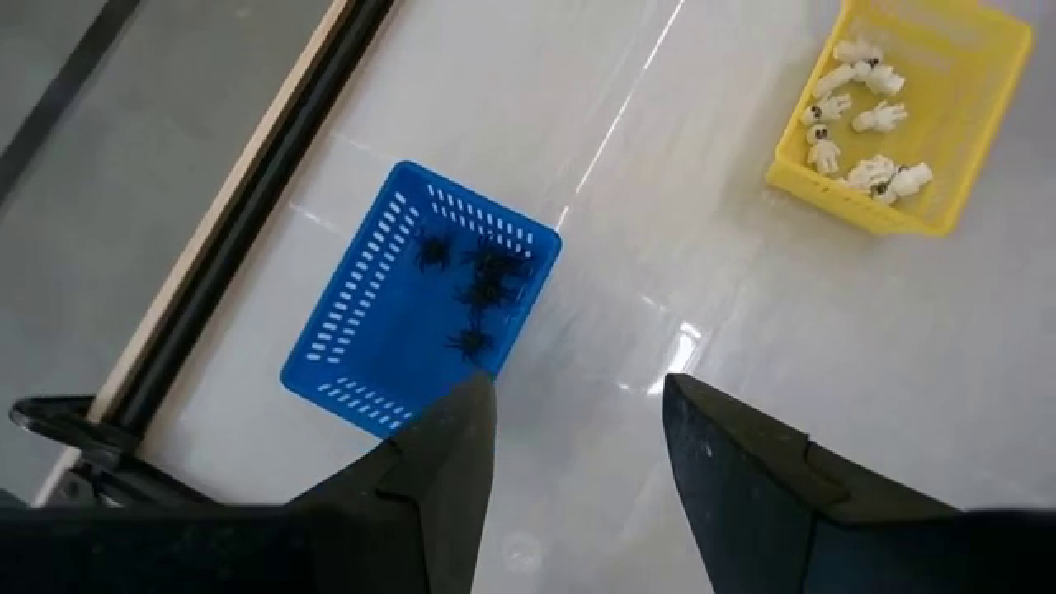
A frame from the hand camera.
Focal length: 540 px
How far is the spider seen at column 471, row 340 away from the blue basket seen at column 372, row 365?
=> Just about 2.7 inches.
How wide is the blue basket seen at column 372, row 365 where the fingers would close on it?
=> 4.5 inches
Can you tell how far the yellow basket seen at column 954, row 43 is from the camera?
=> I'd estimate 14.0 inches.
